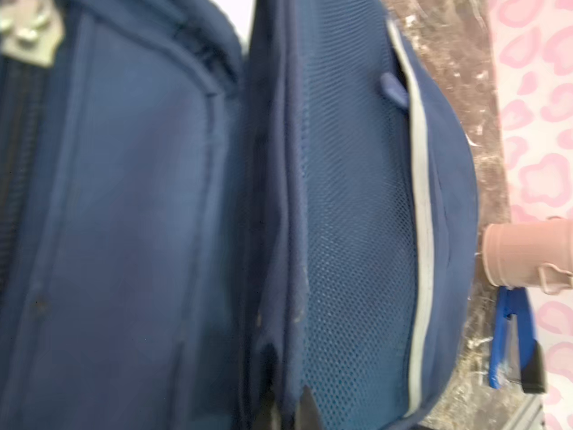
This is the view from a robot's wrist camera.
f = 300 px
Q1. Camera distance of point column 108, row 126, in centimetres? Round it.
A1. 7

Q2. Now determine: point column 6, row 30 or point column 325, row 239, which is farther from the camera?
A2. point column 325, row 239

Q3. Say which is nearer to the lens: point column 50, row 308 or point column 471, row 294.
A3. point column 50, row 308

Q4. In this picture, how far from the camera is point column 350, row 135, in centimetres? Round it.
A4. 12

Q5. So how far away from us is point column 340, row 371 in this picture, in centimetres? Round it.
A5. 10

